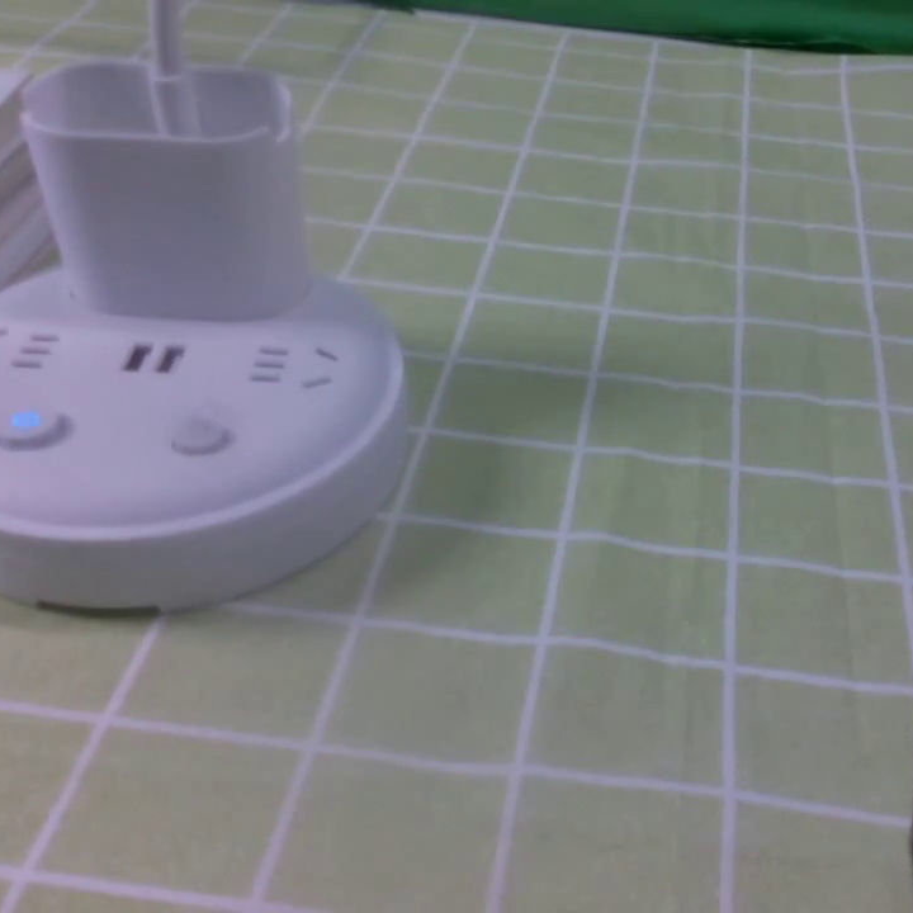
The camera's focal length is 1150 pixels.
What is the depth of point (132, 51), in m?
0.53
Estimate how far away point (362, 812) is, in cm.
25.3
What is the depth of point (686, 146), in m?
0.50
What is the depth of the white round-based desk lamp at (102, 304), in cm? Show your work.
Real span ~ 13.8 cm
Edges: (19, 117), (232, 598)
Apparent span = sqrt((232 - 19)**2 + (598 - 117)**2) = 526 px
Depth = focal length * real span / apparent span = 1150 * 13.8 / 526 = 30.2 cm
